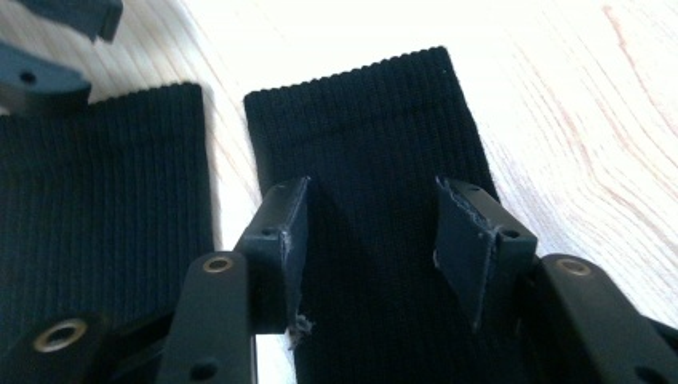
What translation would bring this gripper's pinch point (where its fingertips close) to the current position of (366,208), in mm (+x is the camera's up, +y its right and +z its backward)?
(2, -1, 16)

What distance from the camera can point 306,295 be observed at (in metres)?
0.09

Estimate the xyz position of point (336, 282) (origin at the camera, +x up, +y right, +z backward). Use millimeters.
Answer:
(-24, 0, -93)

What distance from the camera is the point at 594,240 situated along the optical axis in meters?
0.11

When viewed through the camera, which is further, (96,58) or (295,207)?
(96,58)

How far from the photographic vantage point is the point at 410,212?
0.10 metres

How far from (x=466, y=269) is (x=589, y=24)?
0.12 metres

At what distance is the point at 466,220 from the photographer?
0.251ft

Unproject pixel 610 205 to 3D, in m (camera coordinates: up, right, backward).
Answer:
(-0.005, 0.090, -0.114)

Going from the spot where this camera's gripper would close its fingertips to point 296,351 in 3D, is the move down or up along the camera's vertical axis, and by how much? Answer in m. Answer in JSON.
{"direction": "down", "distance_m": 0.035}

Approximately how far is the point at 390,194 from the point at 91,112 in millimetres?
104

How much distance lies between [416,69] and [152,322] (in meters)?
0.11

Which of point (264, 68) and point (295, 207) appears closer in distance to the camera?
point (295, 207)

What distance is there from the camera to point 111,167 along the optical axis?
0.12 meters

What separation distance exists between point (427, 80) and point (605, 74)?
0.07 m

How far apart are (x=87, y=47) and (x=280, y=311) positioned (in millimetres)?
128

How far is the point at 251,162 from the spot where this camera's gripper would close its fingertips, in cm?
4.2

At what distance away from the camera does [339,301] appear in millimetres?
92

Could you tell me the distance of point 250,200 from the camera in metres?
0.12

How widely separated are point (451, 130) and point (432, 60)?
28mm

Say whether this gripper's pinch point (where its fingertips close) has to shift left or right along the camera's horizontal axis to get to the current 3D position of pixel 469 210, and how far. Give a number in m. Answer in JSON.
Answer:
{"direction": "right", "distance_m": 0.020}

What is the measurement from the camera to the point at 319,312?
3.60 inches

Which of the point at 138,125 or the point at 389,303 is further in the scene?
the point at 138,125

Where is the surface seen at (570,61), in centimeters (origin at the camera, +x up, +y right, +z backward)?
(4.7, 8.4, -12.5)

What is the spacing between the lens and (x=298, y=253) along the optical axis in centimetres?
8.0
